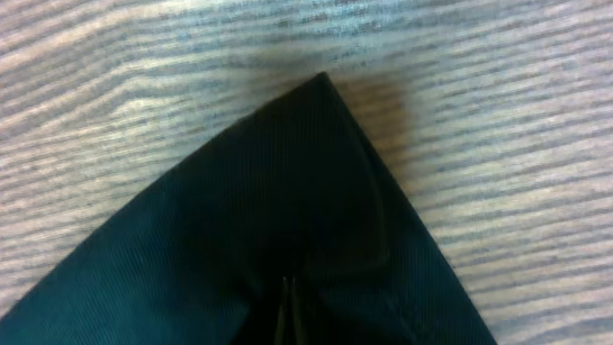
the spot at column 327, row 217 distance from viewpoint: 9.7 centimeters.
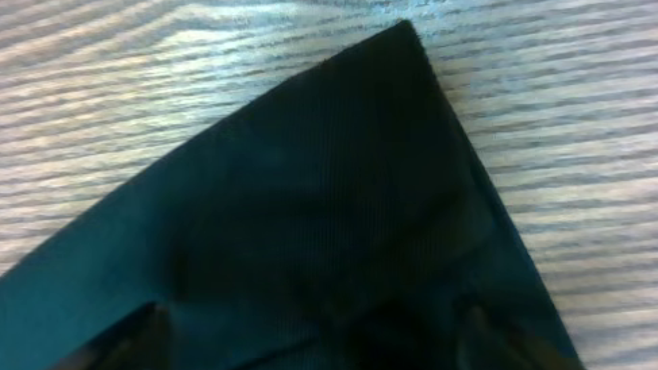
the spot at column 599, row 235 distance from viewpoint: 10.3 centimeters.
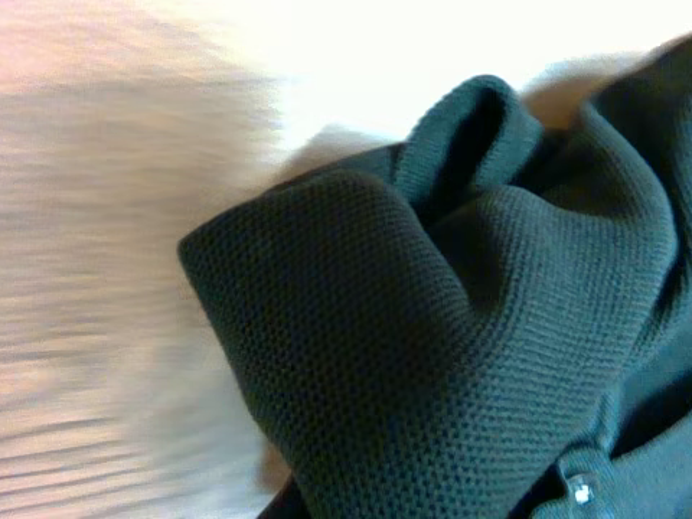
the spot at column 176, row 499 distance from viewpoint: 18.9 centimeters.
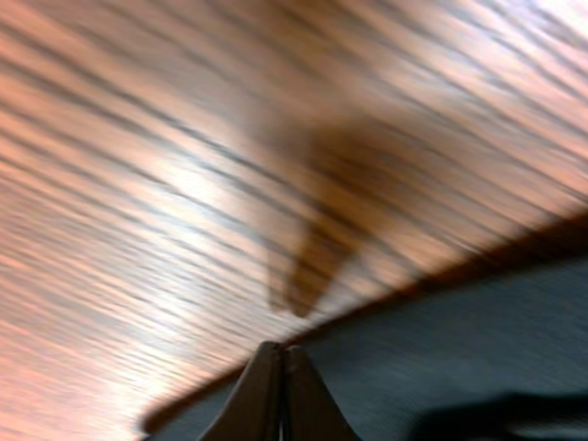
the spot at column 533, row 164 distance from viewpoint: 7.3 centimeters.
